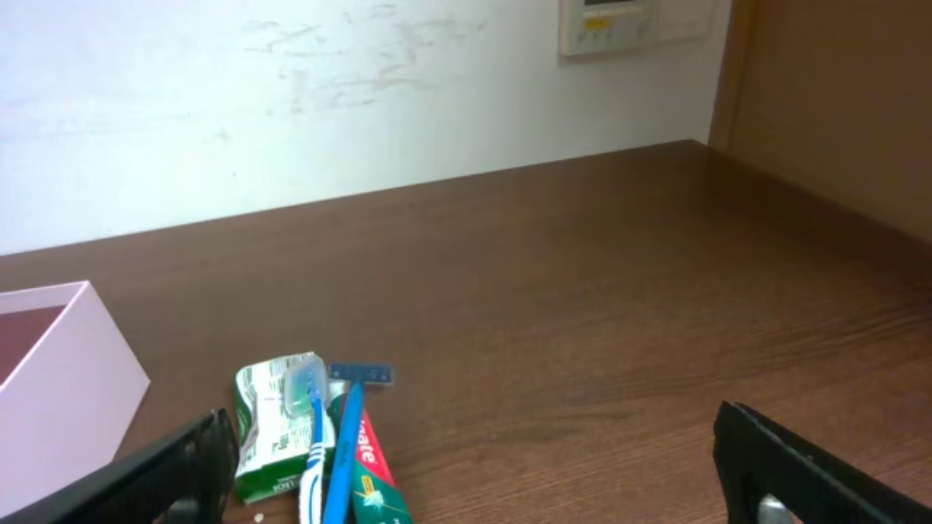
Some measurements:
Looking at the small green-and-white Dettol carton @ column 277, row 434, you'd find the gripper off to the right in this shot.
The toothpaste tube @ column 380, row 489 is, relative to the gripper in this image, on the left.
